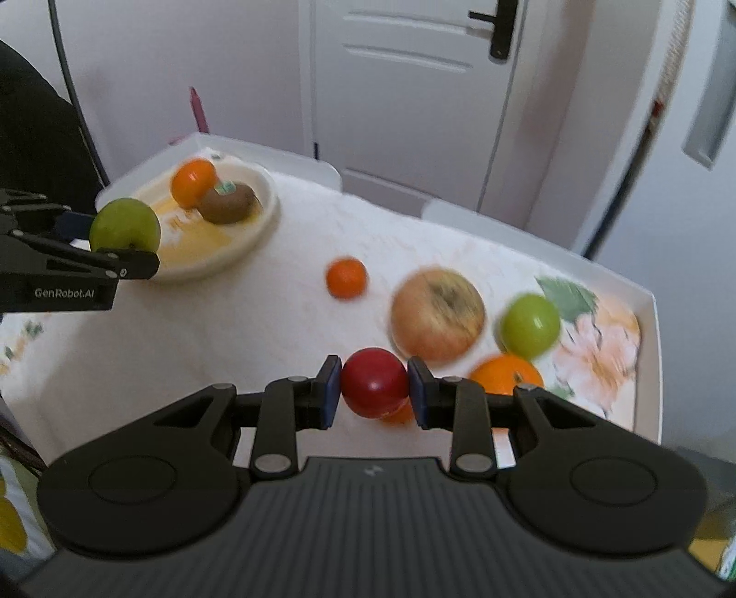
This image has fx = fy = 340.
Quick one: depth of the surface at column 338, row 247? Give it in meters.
0.339 m
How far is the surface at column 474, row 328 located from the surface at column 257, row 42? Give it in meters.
1.214 m
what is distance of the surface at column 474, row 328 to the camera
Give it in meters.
0.224 m
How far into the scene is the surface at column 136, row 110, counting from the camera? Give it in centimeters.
67.1 cm
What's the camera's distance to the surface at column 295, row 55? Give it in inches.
43.8 in
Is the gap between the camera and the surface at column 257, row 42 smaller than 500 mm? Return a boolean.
false
